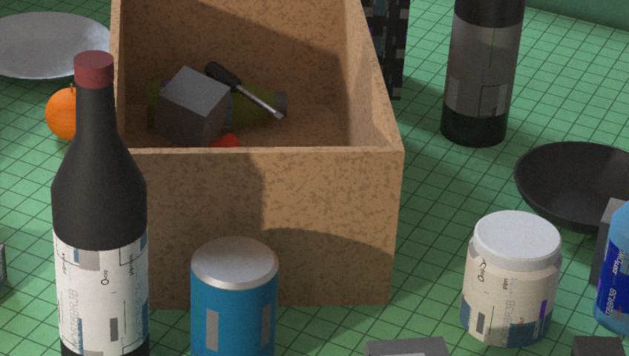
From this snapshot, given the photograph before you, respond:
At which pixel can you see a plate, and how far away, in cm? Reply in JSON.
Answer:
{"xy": [47, 44], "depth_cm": 166.6}

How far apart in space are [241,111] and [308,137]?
8.2 centimetres

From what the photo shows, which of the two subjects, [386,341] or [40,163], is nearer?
[386,341]

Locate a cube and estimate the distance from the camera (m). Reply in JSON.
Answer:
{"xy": [190, 109], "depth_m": 1.397}

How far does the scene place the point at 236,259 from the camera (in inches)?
44.76

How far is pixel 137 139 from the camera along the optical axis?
149.3 centimetres

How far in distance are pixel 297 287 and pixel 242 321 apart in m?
0.132

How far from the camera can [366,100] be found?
1341 mm

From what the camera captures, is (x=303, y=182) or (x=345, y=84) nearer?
(x=303, y=182)

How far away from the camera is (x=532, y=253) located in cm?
118.1

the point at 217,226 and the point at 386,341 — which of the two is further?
the point at 217,226

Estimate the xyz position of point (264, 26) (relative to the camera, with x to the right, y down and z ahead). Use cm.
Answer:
(-5.6, -17.0, 151.6)

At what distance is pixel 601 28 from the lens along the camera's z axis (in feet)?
5.881

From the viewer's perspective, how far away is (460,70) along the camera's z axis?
4.850ft

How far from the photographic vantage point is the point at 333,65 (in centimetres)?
155.2

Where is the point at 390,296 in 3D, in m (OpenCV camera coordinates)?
(0.072, 0.112, 1.286)

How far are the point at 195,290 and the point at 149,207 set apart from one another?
0.323ft

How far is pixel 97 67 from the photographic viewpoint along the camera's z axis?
1.010 metres

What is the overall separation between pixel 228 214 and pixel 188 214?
0.035 metres
